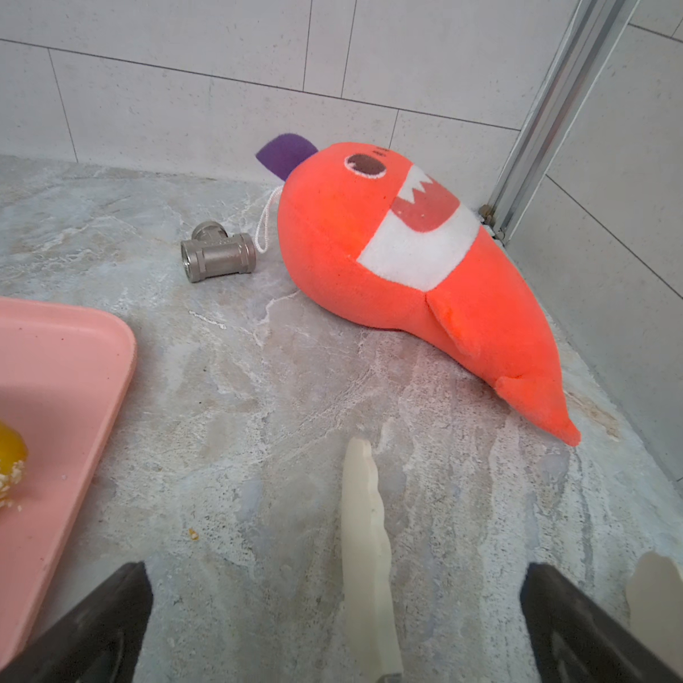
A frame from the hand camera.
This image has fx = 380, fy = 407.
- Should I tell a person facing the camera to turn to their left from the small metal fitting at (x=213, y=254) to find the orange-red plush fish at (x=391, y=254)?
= yes
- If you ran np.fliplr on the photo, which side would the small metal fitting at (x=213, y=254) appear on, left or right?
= right
